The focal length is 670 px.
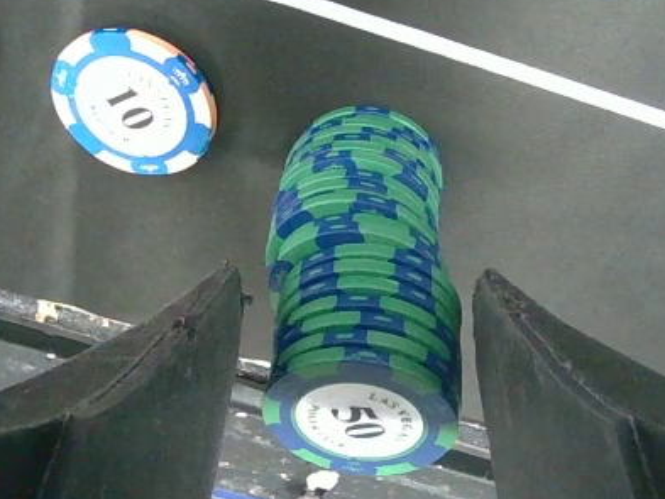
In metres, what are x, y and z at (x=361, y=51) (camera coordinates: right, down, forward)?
(0.007, -0.047, 0.154)

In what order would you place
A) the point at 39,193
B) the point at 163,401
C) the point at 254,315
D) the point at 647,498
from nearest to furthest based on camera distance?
the point at 647,498, the point at 163,401, the point at 39,193, the point at 254,315

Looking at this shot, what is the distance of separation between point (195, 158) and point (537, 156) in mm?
87

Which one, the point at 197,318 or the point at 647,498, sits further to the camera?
the point at 197,318

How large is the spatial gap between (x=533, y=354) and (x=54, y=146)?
5.76 inches

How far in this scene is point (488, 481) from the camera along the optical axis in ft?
0.912

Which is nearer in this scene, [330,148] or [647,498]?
[647,498]

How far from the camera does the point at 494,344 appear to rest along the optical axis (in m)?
0.124

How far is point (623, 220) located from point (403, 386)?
0.088 m

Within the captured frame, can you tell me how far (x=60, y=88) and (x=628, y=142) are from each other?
0.140 metres

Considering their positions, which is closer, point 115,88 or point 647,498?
point 647,498

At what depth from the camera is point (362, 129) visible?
0.510ft

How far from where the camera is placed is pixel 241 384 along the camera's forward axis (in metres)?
0.266

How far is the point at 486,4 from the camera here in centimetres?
14.2

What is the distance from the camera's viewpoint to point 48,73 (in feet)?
0.561

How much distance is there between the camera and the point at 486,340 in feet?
0.439

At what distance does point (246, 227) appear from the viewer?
0.645ft

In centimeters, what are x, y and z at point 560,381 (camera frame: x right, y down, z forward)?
(3.0, 1.7, 8.6)

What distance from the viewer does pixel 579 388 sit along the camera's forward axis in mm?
82

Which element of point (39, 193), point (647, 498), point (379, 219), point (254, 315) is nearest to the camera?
point (647, 498)

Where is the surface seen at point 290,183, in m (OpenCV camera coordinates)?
(-0.010, -0.015, 0.154)

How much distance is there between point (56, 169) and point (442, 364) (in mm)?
127

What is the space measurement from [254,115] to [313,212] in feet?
0.140
